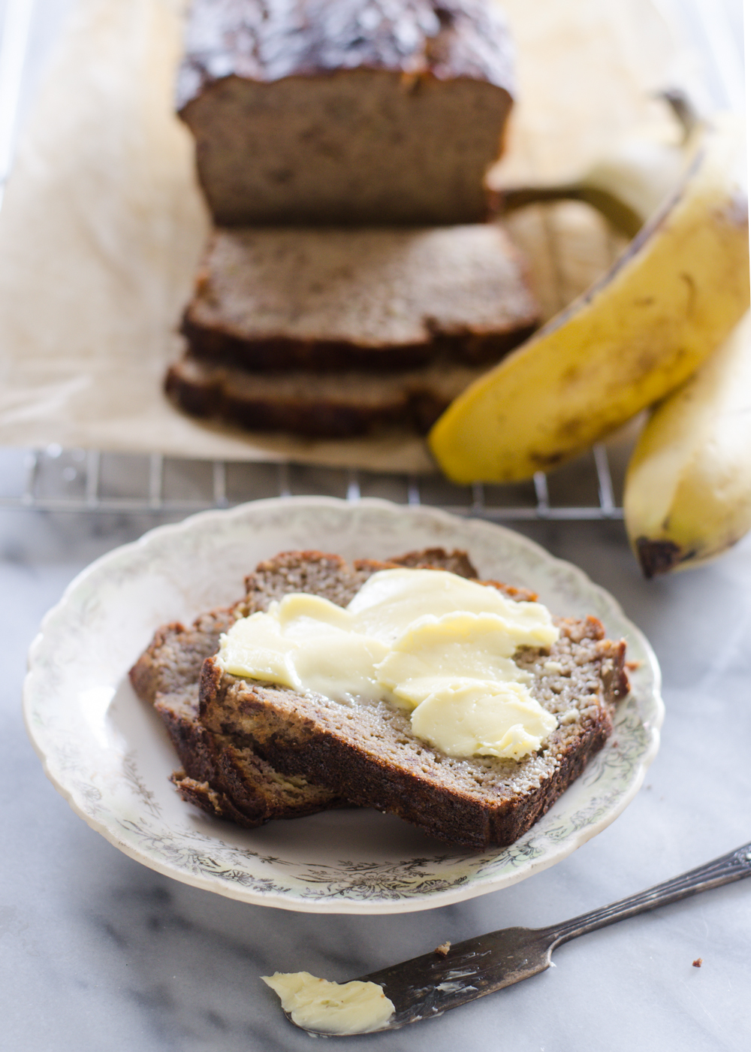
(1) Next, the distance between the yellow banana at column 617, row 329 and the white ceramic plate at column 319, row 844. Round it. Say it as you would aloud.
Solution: nineteen centimetres
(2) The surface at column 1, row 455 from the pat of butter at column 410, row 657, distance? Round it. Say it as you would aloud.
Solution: twenty-one centimetres
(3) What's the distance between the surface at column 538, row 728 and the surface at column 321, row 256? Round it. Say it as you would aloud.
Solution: twenty-six centimetres
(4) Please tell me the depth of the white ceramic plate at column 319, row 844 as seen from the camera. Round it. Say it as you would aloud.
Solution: thirty-five centimetres
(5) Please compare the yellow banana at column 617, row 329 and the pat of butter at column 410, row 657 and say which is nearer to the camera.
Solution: the pat of butter
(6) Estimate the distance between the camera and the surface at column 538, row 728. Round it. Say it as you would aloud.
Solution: thirty-five centimetres
